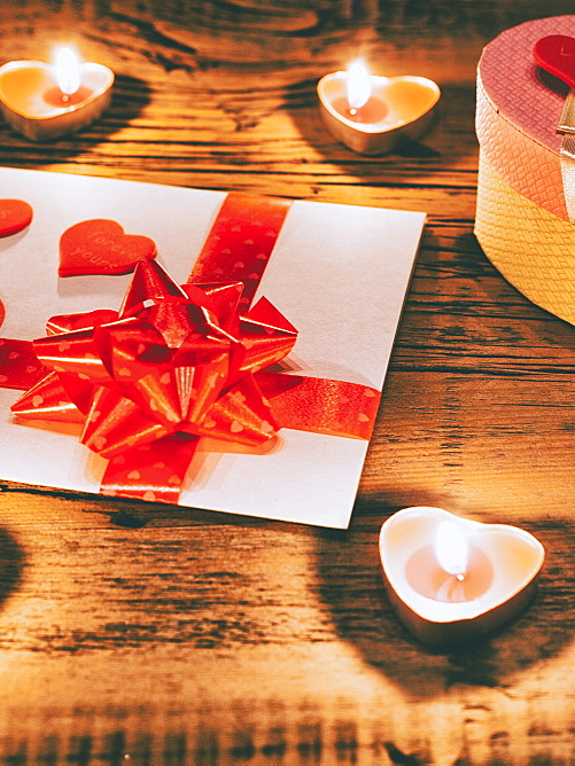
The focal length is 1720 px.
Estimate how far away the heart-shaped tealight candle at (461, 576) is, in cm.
47.1
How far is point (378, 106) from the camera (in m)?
0.614
